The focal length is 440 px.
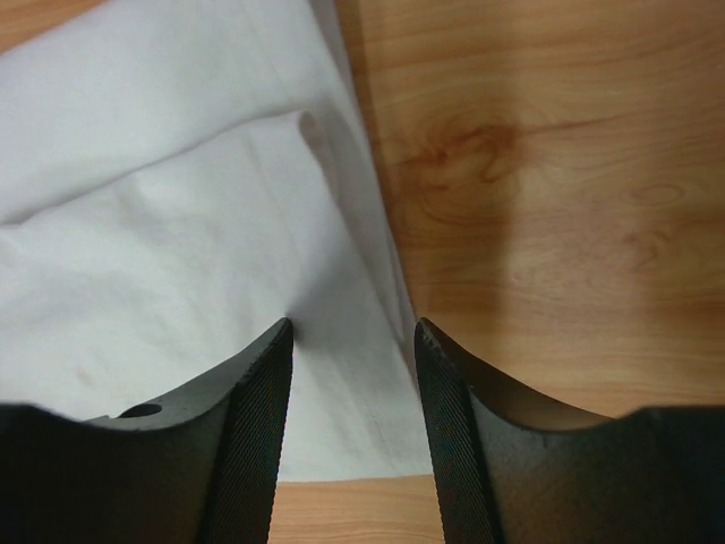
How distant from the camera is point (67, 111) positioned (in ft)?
0.518

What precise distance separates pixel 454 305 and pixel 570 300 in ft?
0.124

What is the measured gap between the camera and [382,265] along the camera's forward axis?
151 mm

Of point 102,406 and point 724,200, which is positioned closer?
point 724,200

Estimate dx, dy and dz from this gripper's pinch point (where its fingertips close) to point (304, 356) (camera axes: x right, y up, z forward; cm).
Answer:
(-1.9, -1.2, 1.6)

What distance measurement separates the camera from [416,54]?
5.18 inches

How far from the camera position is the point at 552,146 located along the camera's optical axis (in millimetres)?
131

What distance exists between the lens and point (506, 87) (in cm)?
12.9

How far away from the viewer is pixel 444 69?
5.16 inches

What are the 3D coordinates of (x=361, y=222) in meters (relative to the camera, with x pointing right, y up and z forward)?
(0.002, 0.016, 0.148)

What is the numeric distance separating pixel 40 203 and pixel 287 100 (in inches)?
4.41

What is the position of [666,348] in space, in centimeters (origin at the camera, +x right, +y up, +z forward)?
(10.1, -2.6, 14.2)

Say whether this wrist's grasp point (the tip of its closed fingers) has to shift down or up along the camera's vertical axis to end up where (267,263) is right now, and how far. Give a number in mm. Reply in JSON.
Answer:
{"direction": "up", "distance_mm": 23}

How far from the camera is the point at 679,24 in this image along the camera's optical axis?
0.115 meters

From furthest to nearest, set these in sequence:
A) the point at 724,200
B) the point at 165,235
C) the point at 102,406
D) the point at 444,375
the point at 102,406 > the point at 165,235 > the point at 724,200 > the point at 444,375

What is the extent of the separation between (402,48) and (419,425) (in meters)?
0.132

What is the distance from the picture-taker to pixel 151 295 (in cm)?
16.4

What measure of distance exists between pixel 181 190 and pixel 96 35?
60 millimetres

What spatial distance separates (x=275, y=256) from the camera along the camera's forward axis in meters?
0.153

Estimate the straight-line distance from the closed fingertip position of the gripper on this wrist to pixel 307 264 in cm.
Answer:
2.7

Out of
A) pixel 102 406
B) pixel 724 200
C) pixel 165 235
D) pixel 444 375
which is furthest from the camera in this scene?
pixel 102 406

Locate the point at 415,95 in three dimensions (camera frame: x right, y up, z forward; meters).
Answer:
(0.018, 0.054, 0.135)

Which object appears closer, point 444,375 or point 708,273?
point 444,375

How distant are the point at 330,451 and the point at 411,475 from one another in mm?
34

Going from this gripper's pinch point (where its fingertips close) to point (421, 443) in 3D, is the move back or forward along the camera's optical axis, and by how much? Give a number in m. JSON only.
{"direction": "forward", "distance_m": 0.021}

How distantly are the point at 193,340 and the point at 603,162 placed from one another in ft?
0.502

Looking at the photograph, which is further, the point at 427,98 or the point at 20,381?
the point at 20,381
